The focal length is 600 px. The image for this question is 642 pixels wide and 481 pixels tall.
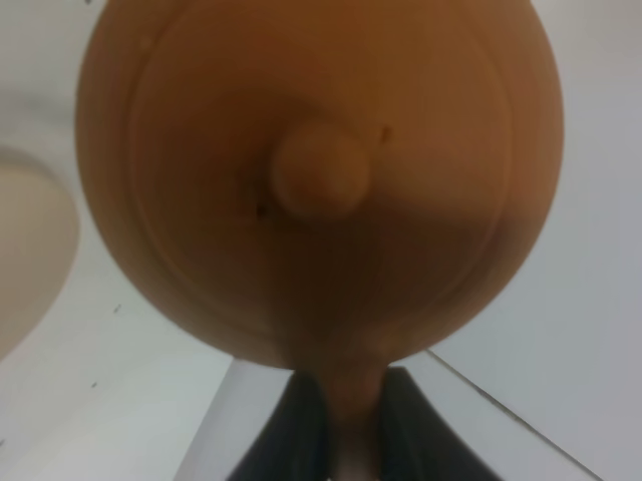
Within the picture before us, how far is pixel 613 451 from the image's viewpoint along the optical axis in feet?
1.472

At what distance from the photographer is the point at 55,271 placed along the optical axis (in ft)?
0.834

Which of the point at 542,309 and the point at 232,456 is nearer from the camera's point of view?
the point at 542,309

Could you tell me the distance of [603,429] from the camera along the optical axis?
449 millimetres

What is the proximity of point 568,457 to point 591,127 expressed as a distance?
0.248 meters

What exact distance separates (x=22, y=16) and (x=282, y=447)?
0.136 m

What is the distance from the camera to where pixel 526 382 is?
47.1 cm

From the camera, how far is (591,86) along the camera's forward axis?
396 millimetres

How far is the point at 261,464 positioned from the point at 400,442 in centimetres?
2.0

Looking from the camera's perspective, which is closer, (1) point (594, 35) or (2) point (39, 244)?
(2) point (39, 244)

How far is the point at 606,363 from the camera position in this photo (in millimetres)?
438

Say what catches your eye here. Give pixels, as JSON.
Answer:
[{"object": "brown teapot", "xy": [321, 180]}]

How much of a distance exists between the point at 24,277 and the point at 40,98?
0.276 ft

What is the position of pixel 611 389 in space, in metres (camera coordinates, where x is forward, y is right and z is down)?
(0.440, 0.211, 0.105)

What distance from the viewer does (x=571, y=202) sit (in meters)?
0.423

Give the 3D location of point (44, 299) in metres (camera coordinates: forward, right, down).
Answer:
(0.259, -0.116, 0.023)

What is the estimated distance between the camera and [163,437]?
1.884 ft

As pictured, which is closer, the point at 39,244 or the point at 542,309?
the point at 39,244
